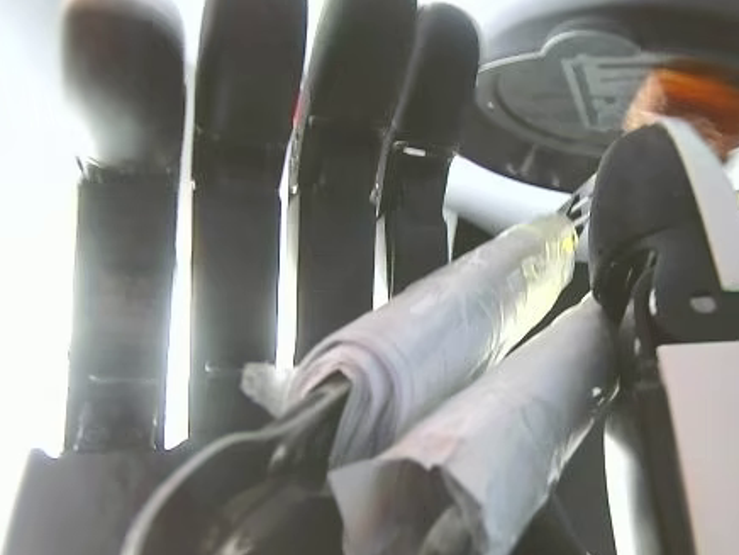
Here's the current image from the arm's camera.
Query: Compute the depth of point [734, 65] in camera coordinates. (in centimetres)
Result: 16.3 centimetres
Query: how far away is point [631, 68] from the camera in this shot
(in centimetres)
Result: 19.6 centimetres
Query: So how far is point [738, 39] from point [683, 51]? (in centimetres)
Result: 1.6 centimetres
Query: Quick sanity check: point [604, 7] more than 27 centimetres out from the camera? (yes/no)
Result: No
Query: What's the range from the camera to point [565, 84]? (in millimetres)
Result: 219 millimetres
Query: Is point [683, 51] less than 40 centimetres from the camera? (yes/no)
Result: Yes
